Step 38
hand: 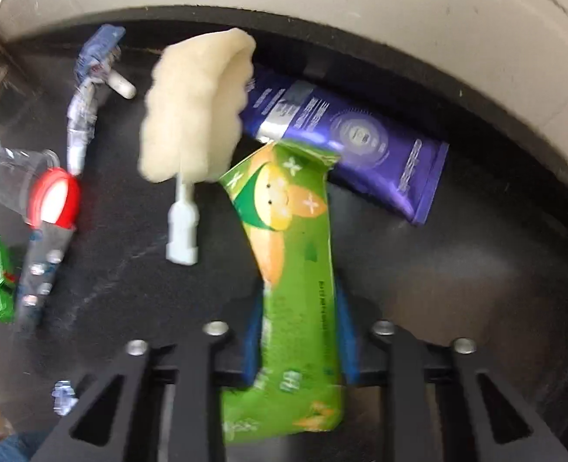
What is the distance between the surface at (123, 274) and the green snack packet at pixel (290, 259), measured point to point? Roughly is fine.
about 9 cm
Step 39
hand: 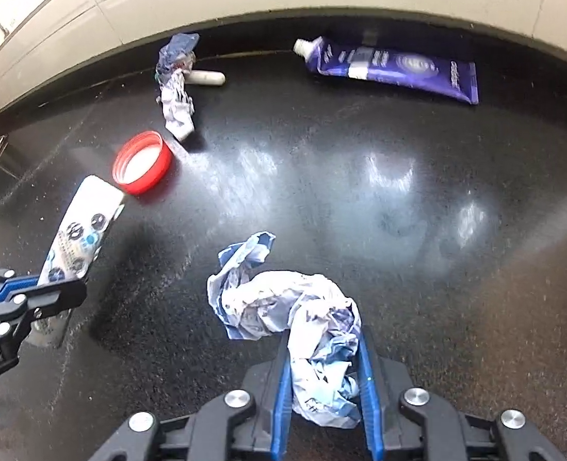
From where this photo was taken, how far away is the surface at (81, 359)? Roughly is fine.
about 18 cm
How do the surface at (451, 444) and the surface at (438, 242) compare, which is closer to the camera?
the surface at (451, 444)
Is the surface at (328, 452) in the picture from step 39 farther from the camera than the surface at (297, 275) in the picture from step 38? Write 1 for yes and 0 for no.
1
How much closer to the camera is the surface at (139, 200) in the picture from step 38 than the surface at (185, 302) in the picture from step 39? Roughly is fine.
5 cm
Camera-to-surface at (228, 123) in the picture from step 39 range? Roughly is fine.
about 23 cm
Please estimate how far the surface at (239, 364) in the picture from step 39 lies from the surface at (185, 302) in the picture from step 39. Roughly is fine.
about 5 cm
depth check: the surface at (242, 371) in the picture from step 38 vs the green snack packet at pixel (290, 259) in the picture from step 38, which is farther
the green snack packet at pixel (290, 259) in the picture from step 38
